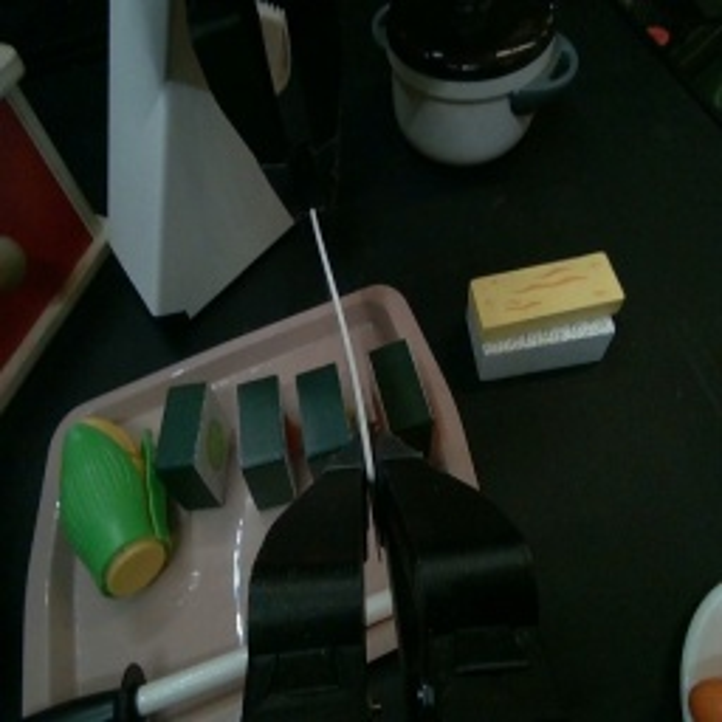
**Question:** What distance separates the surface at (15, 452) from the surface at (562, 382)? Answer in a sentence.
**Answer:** The segment joining the surface at (15, 452) and the surface at (562, 382) has a length of 13.7 in.

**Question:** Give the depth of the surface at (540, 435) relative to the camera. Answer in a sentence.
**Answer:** Seen from the camera, the surface at (540, 435) lies at a depth of 9.8 in.

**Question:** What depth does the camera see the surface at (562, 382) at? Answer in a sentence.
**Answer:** Relative to the camera, the surface at (562, 382) sits at a depth of 10.4 in.

